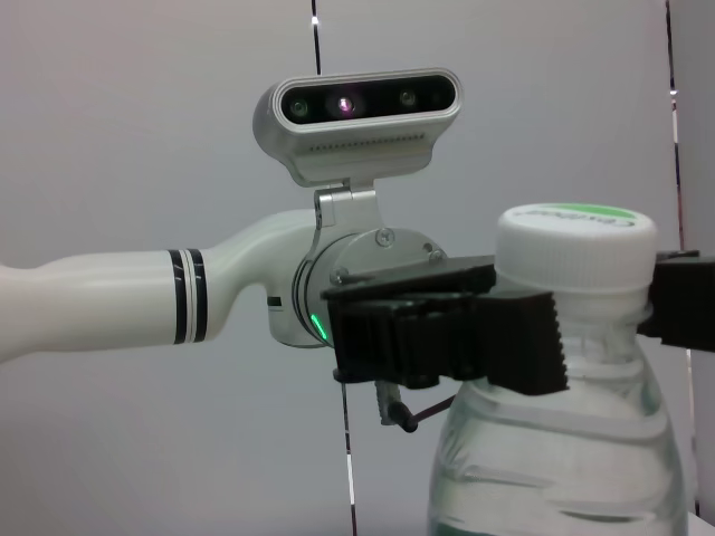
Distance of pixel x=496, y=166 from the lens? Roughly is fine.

Close to 0.76 m.

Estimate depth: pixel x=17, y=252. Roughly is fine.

Pixel x=17, y=252 sits about 0.71 m away.

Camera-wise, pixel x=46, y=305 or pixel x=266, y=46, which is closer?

Pixel x=46, y=305, by the look of it.

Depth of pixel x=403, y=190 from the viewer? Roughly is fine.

Pixel x=403, y=190 sits about 0.75 m away.

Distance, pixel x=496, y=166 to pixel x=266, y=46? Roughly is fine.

Roughly 0.28 m in a straight line.

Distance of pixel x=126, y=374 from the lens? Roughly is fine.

Close to 0.73 m.

